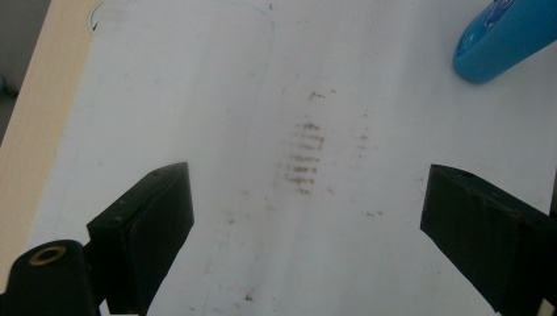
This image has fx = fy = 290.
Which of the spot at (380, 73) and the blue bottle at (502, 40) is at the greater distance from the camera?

spot at (380, 73)

